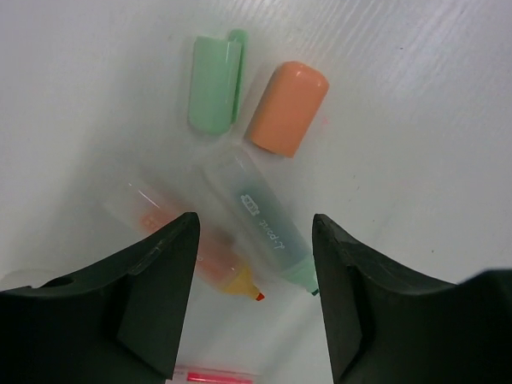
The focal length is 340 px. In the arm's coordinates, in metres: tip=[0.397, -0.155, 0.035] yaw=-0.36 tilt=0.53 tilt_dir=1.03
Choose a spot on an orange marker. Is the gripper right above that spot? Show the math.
Orange marker: at (217, 259)
Spot straight below the gripper: (251, 196)
Gap right in the image ≈ -0.020 m
Gap up in the image ≈ -0.036 m
Image right, in the arm's axes = (cos(yaw), sin(yaw)) = (cos(-0.36), sin(-0.36)) = (0.936, -0.352)
Image up, in the arm's axes = (-sin(yaw), cos(yaw)) = (0.352, 0.936)
Move = gap right × image right + gap up × image up = -0.020 × (0.936, -0.352) + (-0.036) × (0.352, 0.936) = (-0.031, -0.027) m
New position = tip + move = (0.397, -0.155) + (-0.031, -0.027) = (0.366, -0.182) m
Length of the move = √((-0.031)² + (-0.027)²) = 0.041 m
Lined up (within 0.02 m)? 0.041 ≥ 0.02, so no
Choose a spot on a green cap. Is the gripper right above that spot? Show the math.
Green cap: at (216, 80)
Spot straight below the gripper: (251, 196)
Gap right in the image ≈ -0.014 m
Gap up in the image ≈ 0.059 m
Image right, in the arm's axes = (cos(yaw), sin(yaw)) = (cos(-0.36), sin(-0.36)) = (0.936, -0.352)
Image up, in the arm's axes = (-sin(yaw), cos(yaw)) = (0.352, 0.936)
Move = gap right × image right + gap up × image up = -0.014 × (0.936, -0.352) + 0.059 × (0.352, 0.936) = (0.008, 0.060) m
New position = tip + move = (0.397, -0.155) + (0.008, 0.060) = (0.405, -0.095) m
Length of the move = √(0.008² + 0.060²) = 0.061 m
Lined up (within 0.02 m)? 0.061 ≥ 0.02, so no
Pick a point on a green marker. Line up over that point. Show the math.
Green marker: at (261, 222)
Spot straight below the gripper: (251, 196)
Gap right in the image ≈ 0.005 m
Gap up in the image ≈ -0.013 m
Image right, in the arm's axes = (cos(yaw), sin(yaw)) = (cos(-0.36), sin(-0.36)) = (0.936, -0.352)
Image up, in the arm's axes = (-sin(yaw), cos(yaw)) = (0.352, 0.936)
Move = gap right × image right + gap up × image up = 0.005 × (0.936, -0.352) + (-0.013) × (0.352, 0.936) = (0.000, -0.014) m
New position = tip + move = (0.397, -0.155) + (0.000, -0.014) = (0.397, -0.169) m
Length of the move = √(0.000² + (-0.014)²) = 0.014 m
Lined up before moving (within 0.02 m)? 0.014 < 0.02, so yes
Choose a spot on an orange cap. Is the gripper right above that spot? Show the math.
Orange cap: at (286, 109)
Spot straight below the gripper: (251, 196)
Gap right in the image ≈ 0.017 m
Gap up in the image ≈ 0.047 m
Image right, in the arm's axes = (cos(yaw), sin(yaw)) = (cos(-0.36), sin(-0.36)) = (0.936, -0.352)
Image up, in the arm's axes = (-sin(yaw), cos(yaw)) = (0.352, 0.936)
Move = gap right × image right + gap up × image up = 0.017 × (0.936, -0.352) + 0.047 × (0.352, 0.936) = (0.032, 0.038) m
New position = tip + move = (0.397, -0.155) + (0.032, 0.038) = (0.429, -0.117) m
Length of the move = √(0.032² + 0.038²) = 0.050 m
Lined up (within 0.02 m)? 0.050 ≥ 0.02, so no
